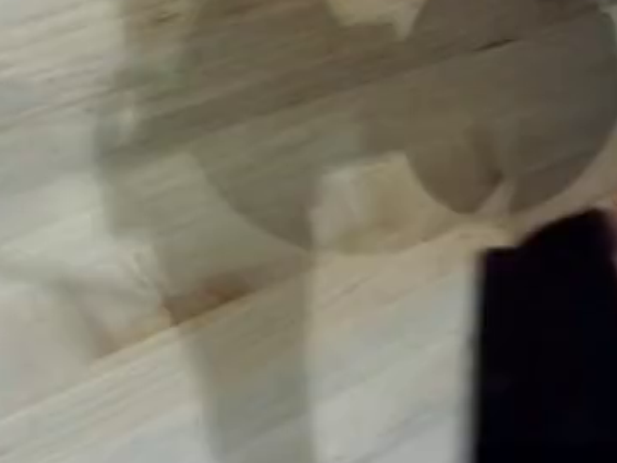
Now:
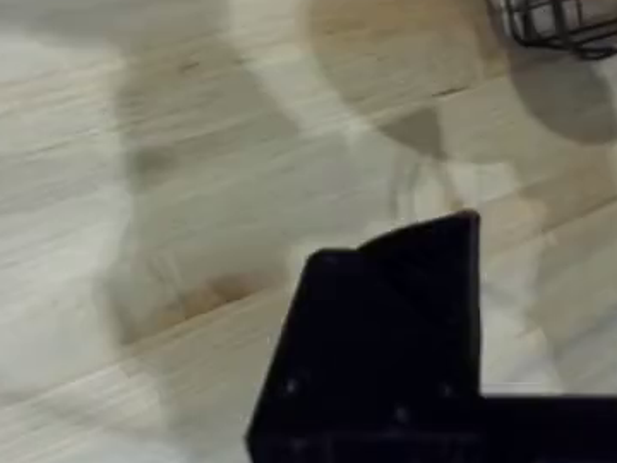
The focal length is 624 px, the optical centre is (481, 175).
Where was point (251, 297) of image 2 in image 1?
[251, 295]
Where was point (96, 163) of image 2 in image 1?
[49, 149]
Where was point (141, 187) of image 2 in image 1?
[111, 175]
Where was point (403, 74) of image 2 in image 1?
[442, 24]
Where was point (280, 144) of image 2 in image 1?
[286, 117]
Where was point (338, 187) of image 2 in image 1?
[357, 165]
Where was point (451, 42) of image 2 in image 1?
out of view
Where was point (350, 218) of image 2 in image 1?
[371, 201]
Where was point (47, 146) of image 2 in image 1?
out of view
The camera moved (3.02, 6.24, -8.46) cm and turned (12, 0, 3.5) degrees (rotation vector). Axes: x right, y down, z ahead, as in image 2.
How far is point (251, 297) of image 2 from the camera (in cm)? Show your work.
Match in image 1: (251, 295)
Lens distortion: small
With the camera's turn undone = (251, 295) rotated by (-12, 0, -3.5) degrees = (248, 454)
Shift in y = 454 − 297 = 157 px
Pixels from centre = 454 − 175 = 279 px
Depth = (focal length × move down − pixels from centre × move ahead) / shift = (624 × 6.24 − 279 × (-8.46)) / 157 = (3893.76 − (-2360.34)) / 157 = 6254.1 / 157 = 39.8 cm
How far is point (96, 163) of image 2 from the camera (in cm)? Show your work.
Match in image 1: (49, 149)
Lens distortion: small
With the camera's turn undone = (49, 149) rotated by (-12, 0, -3.5) degrees = (45, 308)
Shift in y = 308 − 163 = 145 px
Pixels from centre = 308 − 175 = 133 px
Depth = (focal length × move down − pixels from centre × move ahead) / shift = (624 × 6.24 − 133 × (-8.46)) / 145 = (3893.76 − (-1125.18)) / 145 = 5018.94 / 145 = 34.6 cm
